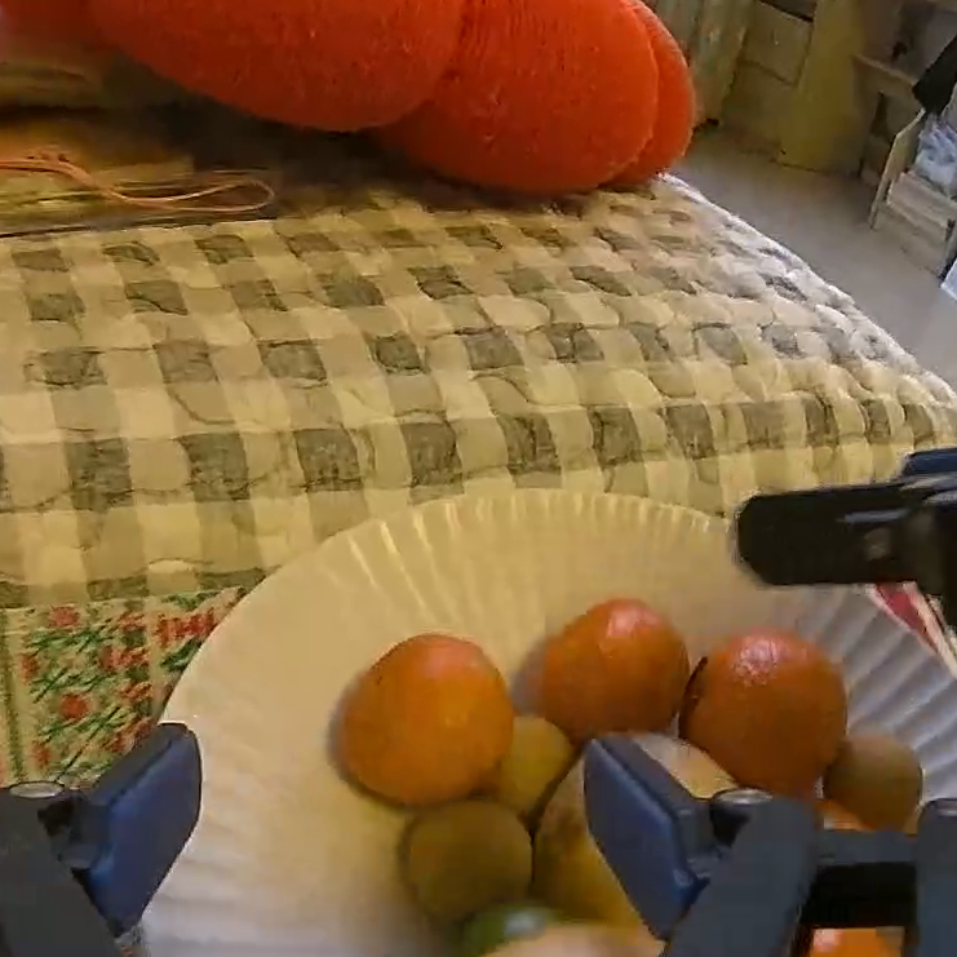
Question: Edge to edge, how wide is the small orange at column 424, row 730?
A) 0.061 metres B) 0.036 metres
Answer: B) 0.036 metres

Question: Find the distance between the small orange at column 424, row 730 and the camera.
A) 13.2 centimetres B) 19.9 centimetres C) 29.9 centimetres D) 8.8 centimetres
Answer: B) 19.9 centimetres

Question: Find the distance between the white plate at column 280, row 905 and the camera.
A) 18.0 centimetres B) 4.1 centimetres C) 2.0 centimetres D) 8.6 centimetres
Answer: A) 18.0 centimetres

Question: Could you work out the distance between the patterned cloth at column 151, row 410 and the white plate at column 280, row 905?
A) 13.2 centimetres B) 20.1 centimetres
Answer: A) 13.2 centimetres

